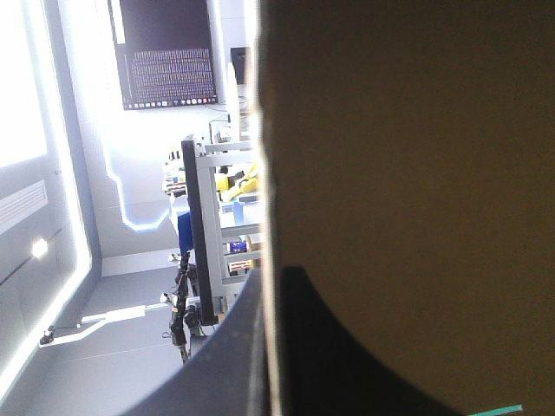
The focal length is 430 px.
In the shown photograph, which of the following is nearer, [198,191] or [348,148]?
[348,148]

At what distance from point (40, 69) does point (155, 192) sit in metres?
1.604

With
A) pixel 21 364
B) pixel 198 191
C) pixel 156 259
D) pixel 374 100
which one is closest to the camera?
pixel 374 100

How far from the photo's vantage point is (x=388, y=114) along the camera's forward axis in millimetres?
144

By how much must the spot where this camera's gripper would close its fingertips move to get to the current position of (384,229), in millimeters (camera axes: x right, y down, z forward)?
(37, -17, 29)

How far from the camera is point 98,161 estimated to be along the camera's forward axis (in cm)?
451.5

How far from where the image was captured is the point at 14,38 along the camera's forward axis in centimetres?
357.6

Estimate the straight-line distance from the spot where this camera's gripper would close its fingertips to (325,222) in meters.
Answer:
0.037

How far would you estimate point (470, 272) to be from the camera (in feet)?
0.504

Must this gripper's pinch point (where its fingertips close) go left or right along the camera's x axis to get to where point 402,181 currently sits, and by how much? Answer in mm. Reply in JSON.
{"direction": "right", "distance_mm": 42}

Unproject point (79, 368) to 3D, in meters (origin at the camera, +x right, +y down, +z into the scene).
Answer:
(-1.474, 1.384, 3.285)

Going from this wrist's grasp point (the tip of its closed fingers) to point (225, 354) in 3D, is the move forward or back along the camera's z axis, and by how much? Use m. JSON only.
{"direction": "back", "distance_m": 0.045}

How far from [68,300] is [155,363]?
135.0cm

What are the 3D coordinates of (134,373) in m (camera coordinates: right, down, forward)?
(-1.038, 1.395, 3.230)

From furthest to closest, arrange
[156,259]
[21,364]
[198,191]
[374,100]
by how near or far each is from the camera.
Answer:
[156,259], [21,364], [198,191], [374,100]

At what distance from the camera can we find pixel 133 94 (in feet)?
14.488

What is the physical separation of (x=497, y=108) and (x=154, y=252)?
4988 mm

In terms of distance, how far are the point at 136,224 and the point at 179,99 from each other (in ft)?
4.816

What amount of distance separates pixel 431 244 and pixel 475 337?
0.132 feet

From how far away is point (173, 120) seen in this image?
179.24 inches

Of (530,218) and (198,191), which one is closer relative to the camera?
(530,218)

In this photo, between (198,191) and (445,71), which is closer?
(445,71)

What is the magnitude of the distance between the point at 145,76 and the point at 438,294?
4.607m

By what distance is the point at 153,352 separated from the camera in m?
3.409

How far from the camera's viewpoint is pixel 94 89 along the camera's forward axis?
14.215 feet

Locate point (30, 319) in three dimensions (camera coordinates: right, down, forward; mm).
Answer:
(-2017, 1104, 3598)

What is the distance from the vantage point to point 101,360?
3360 mm
